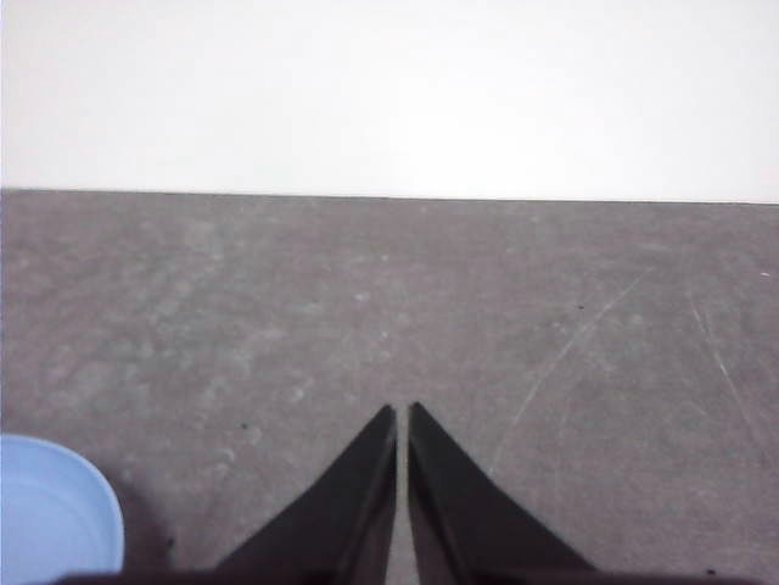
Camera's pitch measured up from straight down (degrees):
62
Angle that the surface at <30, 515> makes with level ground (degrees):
19
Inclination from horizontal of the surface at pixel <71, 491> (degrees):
47
